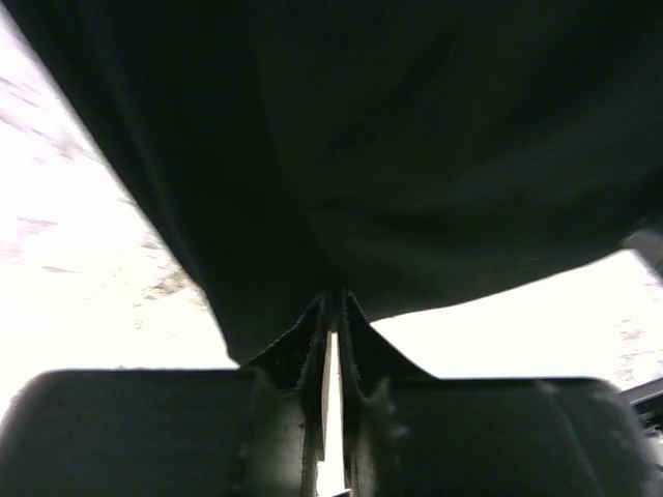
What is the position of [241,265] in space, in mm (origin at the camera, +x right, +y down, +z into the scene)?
(-33, 5, 139)

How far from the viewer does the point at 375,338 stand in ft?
0.327

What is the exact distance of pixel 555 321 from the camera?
0.241 m

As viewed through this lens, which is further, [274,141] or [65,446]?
[274,141]

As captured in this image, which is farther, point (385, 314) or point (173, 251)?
point (385, 314)

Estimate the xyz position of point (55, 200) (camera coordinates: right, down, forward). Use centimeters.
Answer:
(-7.9, -1.4, 11.2)

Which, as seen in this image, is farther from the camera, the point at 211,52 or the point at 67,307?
the point at 67,307

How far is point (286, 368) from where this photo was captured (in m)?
0.080

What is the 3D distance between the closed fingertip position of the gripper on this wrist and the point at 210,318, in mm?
51

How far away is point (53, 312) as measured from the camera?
138 millimetres

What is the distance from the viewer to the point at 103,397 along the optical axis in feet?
0.107

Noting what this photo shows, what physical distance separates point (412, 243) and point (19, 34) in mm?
122

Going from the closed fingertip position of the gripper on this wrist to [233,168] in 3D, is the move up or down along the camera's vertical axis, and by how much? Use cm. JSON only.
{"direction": "up", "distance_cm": 4.2}

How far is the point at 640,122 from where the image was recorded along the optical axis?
13.3 centimetres

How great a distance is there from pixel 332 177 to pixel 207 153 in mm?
37

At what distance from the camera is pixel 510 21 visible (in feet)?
0.337

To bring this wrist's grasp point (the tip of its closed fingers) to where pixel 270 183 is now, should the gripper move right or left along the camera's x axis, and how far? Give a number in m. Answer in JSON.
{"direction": "left", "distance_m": 0.018}

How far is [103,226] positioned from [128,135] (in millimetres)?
34

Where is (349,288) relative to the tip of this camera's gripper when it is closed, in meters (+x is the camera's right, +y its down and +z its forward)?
(0.006, -0.004, 0.008)

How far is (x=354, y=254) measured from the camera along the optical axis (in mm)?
146

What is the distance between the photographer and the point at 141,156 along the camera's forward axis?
0.107 meters

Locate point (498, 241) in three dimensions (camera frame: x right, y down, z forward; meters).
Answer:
(0.064, -0.003, 0.160)

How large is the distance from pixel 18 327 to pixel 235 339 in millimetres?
74

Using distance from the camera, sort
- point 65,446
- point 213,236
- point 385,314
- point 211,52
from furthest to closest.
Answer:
point 385,314, point 213,236, point 211,52, point 65,446

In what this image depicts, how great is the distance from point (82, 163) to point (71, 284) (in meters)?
0.047

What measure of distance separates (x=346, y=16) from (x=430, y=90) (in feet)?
0.105

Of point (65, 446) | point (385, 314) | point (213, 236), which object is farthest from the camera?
point (385, 314)
